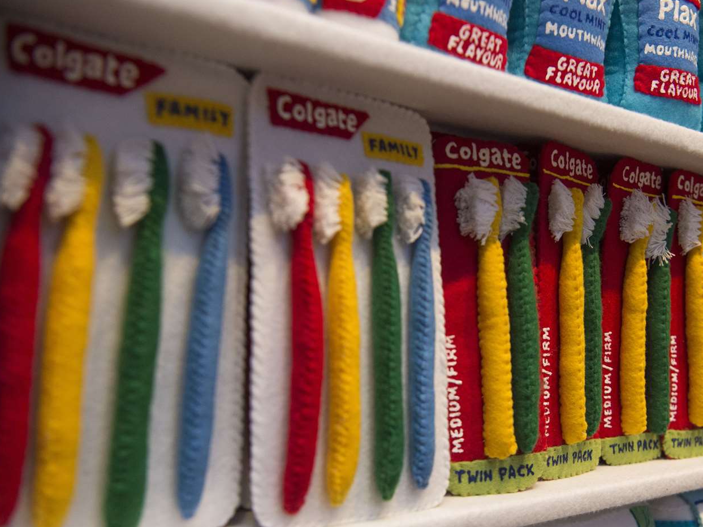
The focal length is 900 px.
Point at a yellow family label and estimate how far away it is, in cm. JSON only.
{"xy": [190, 113], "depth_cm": 45.3}
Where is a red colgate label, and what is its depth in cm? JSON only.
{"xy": [75, 61], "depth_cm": 41.8}
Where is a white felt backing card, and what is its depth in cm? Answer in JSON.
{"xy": [278, 316], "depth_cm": 47.2}
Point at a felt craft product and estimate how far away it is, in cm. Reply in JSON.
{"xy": [137, 332], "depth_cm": 42.6}
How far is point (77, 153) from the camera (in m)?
0.411
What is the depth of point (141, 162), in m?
0.429
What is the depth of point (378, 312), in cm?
50.0
